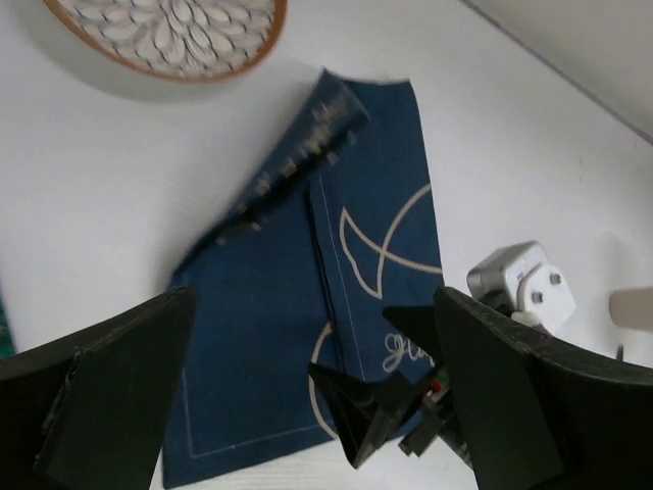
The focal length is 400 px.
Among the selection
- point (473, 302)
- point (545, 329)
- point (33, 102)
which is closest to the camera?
point (473, 302)

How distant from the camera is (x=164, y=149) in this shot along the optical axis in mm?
339

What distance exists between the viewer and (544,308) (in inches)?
7.26

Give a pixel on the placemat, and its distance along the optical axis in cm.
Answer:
(255, 347), 35.8 cm

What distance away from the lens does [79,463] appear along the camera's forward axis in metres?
0.08

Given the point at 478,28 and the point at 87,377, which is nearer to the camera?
the point at 87,377

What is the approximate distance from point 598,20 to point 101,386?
70.5cm

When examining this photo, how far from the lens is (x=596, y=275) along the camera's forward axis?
0.61 metres

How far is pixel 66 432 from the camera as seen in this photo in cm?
7.8

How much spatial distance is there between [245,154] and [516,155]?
1.253 feet

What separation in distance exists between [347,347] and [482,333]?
12.05 inches

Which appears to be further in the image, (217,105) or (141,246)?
(217,105)

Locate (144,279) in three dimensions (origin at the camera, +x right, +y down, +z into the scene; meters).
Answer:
(-0.150, 0.023, 0.323)

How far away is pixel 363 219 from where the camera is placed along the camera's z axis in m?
0.42

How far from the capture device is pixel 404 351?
431mm

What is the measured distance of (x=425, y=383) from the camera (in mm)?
207

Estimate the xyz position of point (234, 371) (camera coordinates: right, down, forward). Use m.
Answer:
(-0.083, 0.105, 0.348)

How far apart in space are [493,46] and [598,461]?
60.9 cm
